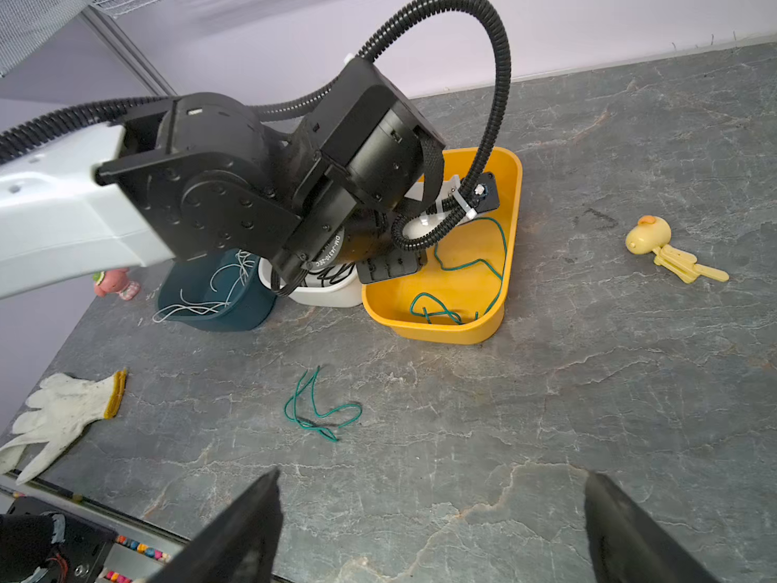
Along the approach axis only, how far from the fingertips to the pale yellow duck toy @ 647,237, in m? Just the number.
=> 0.287
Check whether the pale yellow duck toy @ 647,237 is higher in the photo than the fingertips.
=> yes
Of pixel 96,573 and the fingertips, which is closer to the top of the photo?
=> the fingertips
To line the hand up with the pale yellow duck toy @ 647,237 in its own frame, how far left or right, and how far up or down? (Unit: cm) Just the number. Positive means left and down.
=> -22.8, 3.0
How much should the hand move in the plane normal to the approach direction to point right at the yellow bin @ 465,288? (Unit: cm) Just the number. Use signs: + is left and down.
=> -4.7, 10.3
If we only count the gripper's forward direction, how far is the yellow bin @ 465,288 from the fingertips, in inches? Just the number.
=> 12.9
